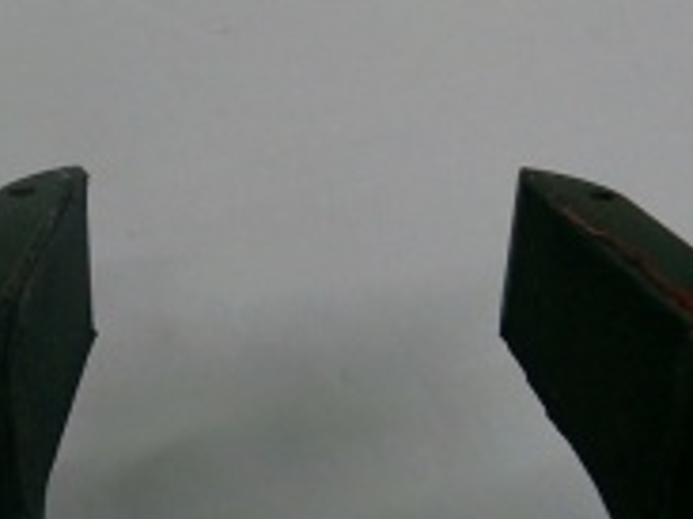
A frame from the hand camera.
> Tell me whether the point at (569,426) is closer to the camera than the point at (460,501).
Yep.
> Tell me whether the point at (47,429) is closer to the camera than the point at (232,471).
Yep.
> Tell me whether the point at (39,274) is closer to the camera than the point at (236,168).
Yep.
